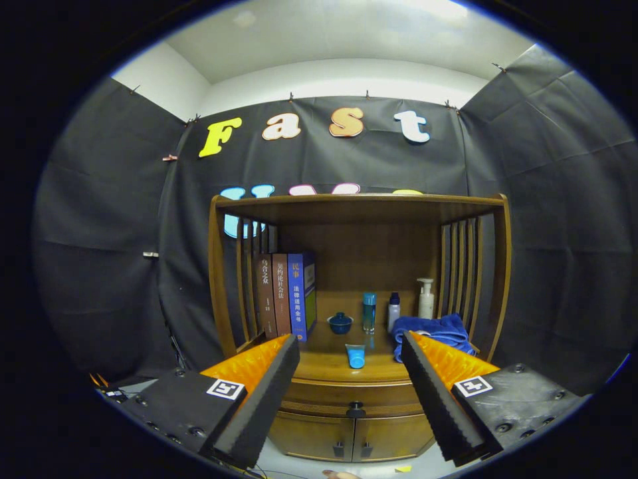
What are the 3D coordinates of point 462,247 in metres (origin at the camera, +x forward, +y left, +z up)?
(0.468, -0.362, -0.021)

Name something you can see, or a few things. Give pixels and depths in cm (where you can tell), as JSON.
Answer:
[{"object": "wooden countertop", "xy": [331, 366], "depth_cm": 37.7}, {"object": "brown wooden cabinet", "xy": [226, 280]}, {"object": "folded blue towel", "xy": [435, 330], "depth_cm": 38.0}, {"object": "closed wooden drawer", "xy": [351, 392], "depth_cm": 30.0}, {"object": "small white bottle", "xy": [393, 311], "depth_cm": 53.1}, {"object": "light blue tube", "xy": [355, 356], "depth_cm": 38.0}]

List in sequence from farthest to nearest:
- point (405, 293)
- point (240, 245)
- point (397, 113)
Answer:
1. point (397, 113)
2. point (405, 293)
3. point (240, 245)

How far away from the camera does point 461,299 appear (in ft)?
1.471

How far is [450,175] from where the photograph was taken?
3.226ft

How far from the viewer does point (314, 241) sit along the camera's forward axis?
70.8 cm

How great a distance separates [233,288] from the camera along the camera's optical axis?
103.1 centimetres

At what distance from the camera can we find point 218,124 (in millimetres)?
1186

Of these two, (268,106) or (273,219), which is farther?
(268,106)

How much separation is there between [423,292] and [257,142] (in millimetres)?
1227

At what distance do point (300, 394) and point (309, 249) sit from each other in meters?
0.494

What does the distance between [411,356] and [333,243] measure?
59.4 centimetres

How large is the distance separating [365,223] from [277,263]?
1.022 ft

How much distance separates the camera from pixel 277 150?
1123mm

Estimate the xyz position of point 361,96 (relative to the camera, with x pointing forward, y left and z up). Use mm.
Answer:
(1141, -236, 1116)

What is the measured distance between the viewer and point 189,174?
1.135 meters

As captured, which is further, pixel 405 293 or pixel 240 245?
pixel 405 293

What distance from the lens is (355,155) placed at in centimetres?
106.5
